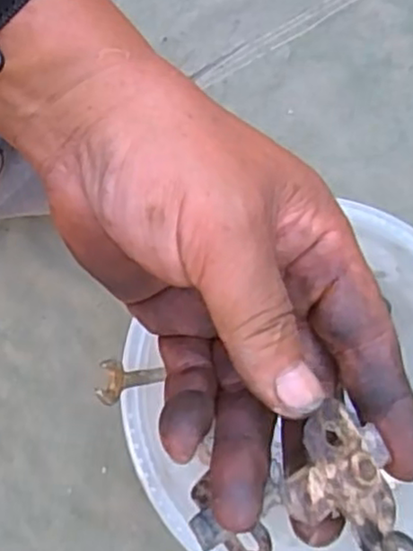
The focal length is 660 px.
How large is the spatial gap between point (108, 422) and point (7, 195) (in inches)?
10.34

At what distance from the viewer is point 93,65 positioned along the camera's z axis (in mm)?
209

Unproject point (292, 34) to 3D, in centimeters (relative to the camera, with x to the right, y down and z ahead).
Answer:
(10.3, -28.9, 76.5)

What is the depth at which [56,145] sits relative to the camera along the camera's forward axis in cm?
22.0

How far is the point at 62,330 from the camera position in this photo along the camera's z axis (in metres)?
0.710

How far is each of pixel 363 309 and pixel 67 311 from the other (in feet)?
1.740

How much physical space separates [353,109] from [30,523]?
555 mm

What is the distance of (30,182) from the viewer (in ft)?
1.890

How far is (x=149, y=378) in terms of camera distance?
0.618 m

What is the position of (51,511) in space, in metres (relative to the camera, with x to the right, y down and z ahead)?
(-0.155, 0.227, 0.693)

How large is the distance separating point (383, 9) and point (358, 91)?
0.383 feet

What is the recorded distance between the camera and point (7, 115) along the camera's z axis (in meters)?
0.224

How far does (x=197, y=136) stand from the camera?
0.653 feet

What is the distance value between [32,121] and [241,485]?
0.134m

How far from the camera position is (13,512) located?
0.689 metres

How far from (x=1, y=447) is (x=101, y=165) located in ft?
1.836

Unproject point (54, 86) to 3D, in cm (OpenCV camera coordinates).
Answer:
(-5.1, -6.3, 21.1)

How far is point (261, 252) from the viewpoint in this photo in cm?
19.7
